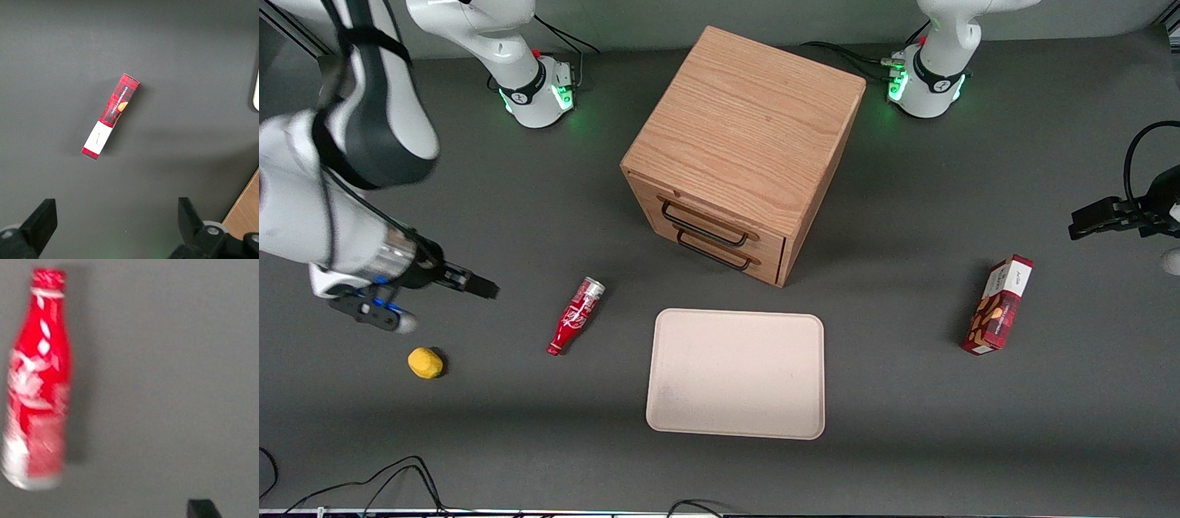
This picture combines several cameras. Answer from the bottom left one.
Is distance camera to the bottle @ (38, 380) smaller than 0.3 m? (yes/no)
no

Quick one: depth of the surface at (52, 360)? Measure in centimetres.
approx. 40.2 cm

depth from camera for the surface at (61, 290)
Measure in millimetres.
approx. 402 mm

